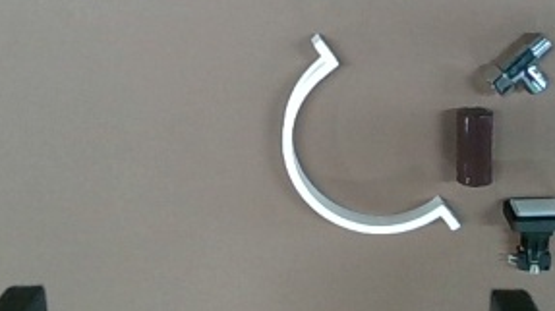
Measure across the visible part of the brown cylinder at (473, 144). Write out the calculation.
Actual size ≈ 6.6 cm
Edge pixels: (473, 107), (473, 186)
Size in pixels = 186 - 107 = 79 px
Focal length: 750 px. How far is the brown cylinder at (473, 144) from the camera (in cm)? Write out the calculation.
Distance from the camera = focal length * actual size / size in pixels = 750 * 6.6 / 79 = 62.7 cm
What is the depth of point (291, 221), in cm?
64.8
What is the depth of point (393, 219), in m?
0.638
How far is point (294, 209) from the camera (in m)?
0.646
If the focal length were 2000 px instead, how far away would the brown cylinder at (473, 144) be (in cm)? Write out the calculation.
Distance from the camera = focal length * actual size / size in pixels = 2000 * 6.6 / 79 = 167.1 cm
